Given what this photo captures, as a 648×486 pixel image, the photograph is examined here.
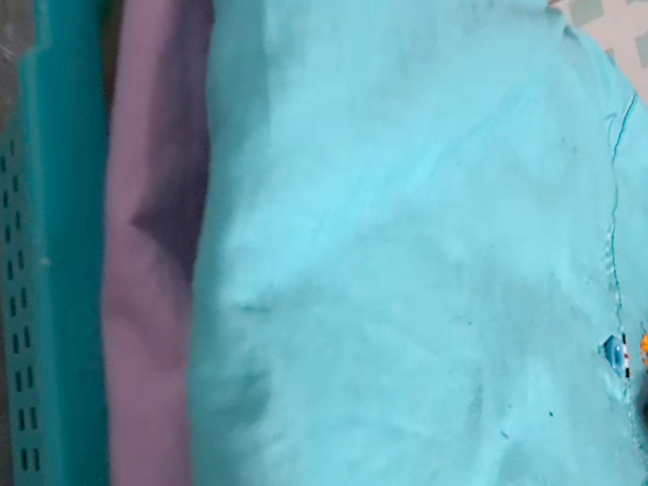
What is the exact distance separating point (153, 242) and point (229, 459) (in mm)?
34

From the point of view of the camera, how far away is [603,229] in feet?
0.93

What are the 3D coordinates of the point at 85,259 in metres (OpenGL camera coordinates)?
(-0.042, -0.003, -0.112)

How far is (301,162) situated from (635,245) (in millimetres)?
272

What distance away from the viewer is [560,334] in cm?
20.7

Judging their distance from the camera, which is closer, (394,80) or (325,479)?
(325,479)

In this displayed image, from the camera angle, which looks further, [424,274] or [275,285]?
[424,274]

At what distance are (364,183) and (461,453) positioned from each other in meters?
0.06

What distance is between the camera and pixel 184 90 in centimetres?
10.3

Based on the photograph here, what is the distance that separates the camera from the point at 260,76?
3.82 inches

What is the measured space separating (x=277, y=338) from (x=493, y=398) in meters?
0.08

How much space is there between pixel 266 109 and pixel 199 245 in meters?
0.02

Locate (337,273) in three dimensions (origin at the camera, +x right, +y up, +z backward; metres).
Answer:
(0.002, -0.005, -0.109)

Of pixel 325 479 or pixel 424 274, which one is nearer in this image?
pixel 325 479

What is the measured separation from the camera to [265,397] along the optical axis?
0.303 feet

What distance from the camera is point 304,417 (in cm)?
9.7

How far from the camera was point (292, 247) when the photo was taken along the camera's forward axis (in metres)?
0.10

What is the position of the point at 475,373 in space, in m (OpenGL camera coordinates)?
(0.035, -0.029, -0.145)

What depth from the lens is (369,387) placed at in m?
0.11

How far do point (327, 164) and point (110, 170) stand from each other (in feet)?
0.12

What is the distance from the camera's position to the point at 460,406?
0.14 meters
